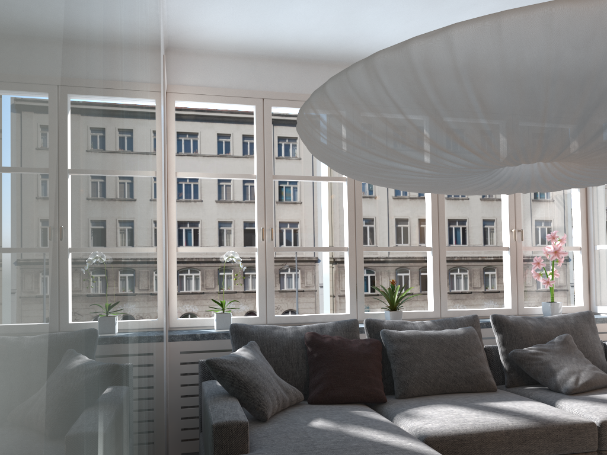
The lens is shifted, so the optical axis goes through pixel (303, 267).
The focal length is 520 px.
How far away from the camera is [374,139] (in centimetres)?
138

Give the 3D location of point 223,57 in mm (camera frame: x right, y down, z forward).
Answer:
(-579, -1508, 3778)

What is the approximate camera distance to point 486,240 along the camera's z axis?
166 feet

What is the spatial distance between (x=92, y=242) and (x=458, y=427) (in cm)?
237

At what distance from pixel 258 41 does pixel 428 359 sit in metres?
2.40

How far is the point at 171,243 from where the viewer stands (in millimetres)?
3649

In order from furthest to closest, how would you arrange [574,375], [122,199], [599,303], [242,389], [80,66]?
[599,303] > [574,375] > [242,389] > [122,199] > [80,66]

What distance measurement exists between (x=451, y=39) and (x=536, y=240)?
5269 cm

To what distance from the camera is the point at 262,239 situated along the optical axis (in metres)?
3.75

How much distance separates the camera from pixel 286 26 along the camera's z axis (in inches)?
134

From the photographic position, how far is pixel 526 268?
161 ft

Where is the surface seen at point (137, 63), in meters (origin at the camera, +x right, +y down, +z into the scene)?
(-0.35, -0.42, 1.09)

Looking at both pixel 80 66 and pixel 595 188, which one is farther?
pixel 595 188

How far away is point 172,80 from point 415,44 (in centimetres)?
297

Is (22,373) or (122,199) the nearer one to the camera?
(22,373)

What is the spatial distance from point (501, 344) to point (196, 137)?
5971 centimetres

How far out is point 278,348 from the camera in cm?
311

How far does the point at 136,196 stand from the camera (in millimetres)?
1019

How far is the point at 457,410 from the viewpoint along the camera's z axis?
9.03 ft

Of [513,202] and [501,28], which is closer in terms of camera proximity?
[501,28]

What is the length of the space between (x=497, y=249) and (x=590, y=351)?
1.06 meters

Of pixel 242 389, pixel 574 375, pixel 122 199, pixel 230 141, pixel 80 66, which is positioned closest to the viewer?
pixel 80 66

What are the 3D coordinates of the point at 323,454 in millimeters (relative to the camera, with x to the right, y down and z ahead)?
(79, 746, 2080)
